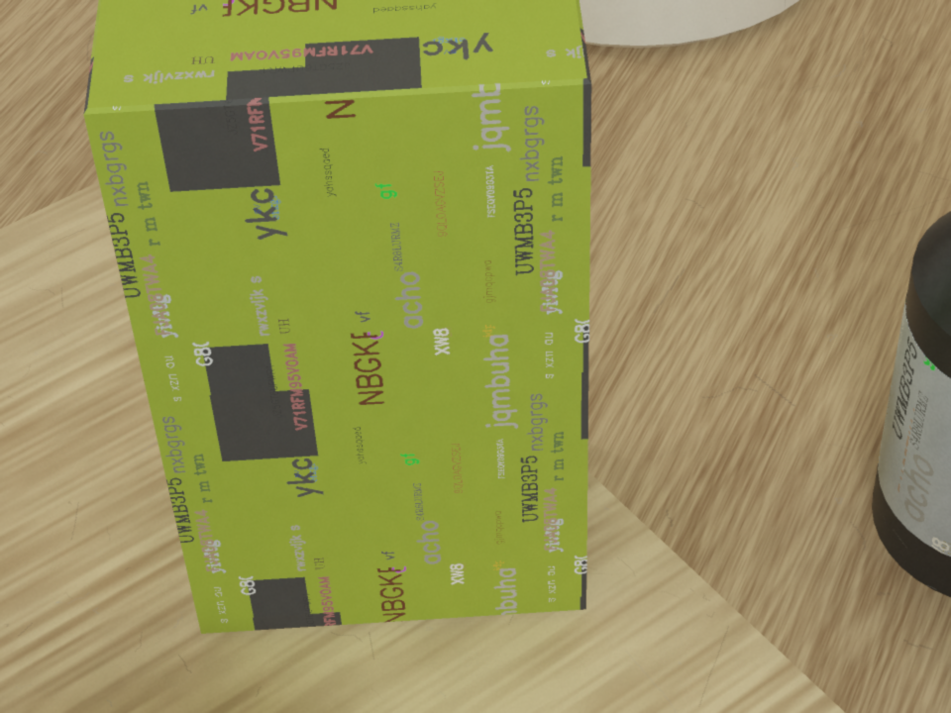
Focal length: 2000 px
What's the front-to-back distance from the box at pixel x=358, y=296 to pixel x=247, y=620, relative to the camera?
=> Around 3.0 in deeper.
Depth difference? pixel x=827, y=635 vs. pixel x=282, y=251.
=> Estimated 3.4 in.
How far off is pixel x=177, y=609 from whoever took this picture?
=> It's roughly 19.5 in from the lens.
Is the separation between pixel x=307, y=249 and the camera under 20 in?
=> yes
